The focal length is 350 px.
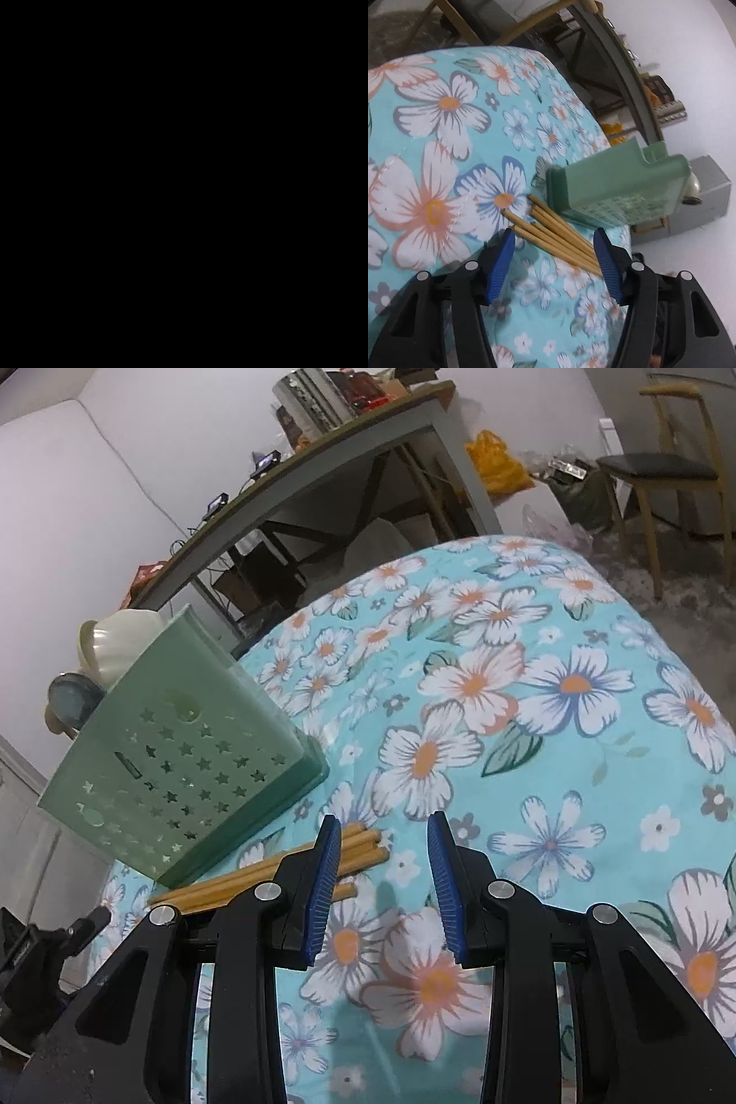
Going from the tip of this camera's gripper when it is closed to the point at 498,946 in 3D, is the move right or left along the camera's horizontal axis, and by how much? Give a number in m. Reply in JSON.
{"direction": "right", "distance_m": 0.019}

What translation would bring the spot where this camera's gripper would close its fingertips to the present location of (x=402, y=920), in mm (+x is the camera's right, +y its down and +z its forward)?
(7, 42, 7)

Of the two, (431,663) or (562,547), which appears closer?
(431,663)

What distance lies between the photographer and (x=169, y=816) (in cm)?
20.7

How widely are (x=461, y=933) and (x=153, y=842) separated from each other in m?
0.231

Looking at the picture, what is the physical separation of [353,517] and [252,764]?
150.4cm

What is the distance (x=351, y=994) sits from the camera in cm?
12.3

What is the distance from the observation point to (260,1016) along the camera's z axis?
4.3 centimetres

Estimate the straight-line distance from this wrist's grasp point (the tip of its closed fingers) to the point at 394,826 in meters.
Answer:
0.040

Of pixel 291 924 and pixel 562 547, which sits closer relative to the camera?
pixel 291 924

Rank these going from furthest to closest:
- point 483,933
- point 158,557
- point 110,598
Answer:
1. point 158,557
2. point 110,598
3. point 483,933

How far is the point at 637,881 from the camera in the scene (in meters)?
0.089

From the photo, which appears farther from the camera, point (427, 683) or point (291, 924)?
point (427, 683)

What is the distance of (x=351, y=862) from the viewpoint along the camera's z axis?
0.163 metres

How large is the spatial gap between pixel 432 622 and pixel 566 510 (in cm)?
136.5

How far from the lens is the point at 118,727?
16.5 centimetres

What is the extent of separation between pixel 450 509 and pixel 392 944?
1.465 metres

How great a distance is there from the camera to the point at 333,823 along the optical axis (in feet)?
0.373

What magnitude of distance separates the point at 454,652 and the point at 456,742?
79mm

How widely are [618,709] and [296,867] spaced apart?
15.2cm

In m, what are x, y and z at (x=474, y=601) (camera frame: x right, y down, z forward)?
(0.085, -0.109, 0.257)

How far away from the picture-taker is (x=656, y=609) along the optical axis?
0.734 m

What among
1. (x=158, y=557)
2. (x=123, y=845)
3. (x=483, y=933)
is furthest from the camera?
(x=158, y=557)

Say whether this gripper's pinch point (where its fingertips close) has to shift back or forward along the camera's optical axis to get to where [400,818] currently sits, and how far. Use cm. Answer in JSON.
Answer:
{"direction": "forward", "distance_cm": 4.0}

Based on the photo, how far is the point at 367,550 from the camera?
3.432 feet

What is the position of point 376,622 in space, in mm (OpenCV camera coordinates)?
(8, -109, 325)

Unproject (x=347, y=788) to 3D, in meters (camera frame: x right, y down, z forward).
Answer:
(-0.012, 0.032, 0.207)
